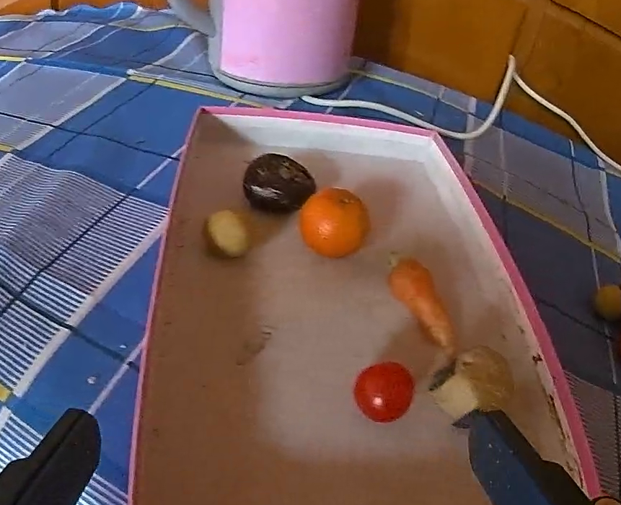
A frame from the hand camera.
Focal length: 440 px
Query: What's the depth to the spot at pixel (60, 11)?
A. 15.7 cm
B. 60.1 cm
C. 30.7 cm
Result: B.
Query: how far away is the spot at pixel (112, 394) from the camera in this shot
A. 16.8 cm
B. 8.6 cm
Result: A.
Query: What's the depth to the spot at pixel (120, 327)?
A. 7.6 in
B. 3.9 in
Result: A.
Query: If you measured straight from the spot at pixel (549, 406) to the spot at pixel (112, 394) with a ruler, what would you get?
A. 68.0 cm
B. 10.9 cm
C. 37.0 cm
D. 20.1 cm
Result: D.
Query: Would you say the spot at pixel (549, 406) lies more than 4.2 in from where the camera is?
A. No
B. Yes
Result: B.
